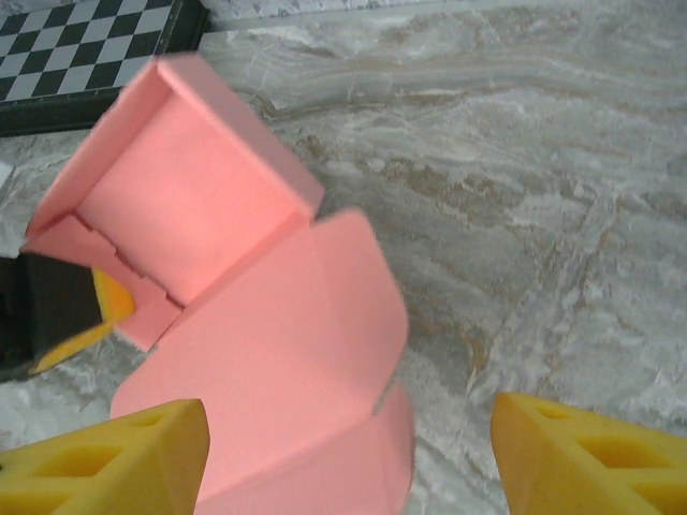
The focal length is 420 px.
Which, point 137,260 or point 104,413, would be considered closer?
point 137,260

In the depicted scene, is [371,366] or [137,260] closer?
[371,366]

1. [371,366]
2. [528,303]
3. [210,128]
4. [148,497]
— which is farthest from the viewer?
[528,303]

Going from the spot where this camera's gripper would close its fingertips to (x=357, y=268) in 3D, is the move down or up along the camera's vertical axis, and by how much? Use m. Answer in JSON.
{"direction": "up", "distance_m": 0.031}

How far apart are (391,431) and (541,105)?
0.33 meters

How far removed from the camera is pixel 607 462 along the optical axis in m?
0.07

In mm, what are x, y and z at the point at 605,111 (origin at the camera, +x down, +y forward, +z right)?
(-123, 348, 219)

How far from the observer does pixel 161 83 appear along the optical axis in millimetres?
204

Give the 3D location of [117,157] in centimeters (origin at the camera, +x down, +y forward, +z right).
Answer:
(-5.8, 24.1, -13.2)

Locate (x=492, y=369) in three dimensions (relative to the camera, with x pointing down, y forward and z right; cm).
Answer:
(7.8, 29.3, 10.3)

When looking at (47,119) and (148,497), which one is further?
(47,119)

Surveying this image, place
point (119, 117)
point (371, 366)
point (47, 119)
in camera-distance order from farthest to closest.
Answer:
point (47, 119) → point (119, 117) → point (371, 366)

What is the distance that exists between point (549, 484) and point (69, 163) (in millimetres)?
249

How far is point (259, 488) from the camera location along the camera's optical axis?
18.2 centimetres

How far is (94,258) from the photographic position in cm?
26.2

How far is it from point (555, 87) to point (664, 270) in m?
0.18

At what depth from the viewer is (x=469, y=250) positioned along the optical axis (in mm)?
330

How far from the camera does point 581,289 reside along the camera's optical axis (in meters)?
0.30

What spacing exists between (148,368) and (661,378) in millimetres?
328

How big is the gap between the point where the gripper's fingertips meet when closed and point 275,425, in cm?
10.4

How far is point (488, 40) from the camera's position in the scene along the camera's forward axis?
408 millimetres

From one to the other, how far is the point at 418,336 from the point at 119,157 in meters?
0.23

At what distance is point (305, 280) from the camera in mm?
200

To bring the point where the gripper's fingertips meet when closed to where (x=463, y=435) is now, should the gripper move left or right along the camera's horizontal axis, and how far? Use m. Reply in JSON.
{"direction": "right", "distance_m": 0.079}

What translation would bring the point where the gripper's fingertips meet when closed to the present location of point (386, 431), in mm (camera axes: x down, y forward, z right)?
(29, 61, 14)

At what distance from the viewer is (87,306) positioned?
0.24 meters

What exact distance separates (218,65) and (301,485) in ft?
1.55
